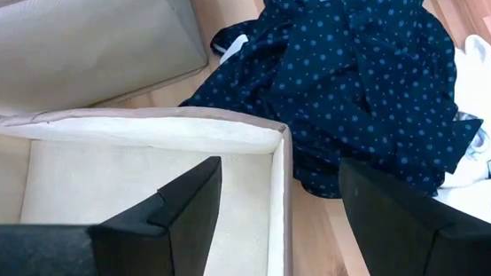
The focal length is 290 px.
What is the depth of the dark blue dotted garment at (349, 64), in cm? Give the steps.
Actual size ~ 23.8 cm
Edge pixels: (266, 7), (467, 146)
Size in the image = sqrt((467 - 266)**2 + (146 - 7)**2) = 244 px
Distance from the camera = focal length * actual size / size in the image = 290 * 23.8 / 244 = 28.3 cm
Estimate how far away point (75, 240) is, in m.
0.035
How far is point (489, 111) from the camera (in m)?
0.290
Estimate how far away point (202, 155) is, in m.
0.325
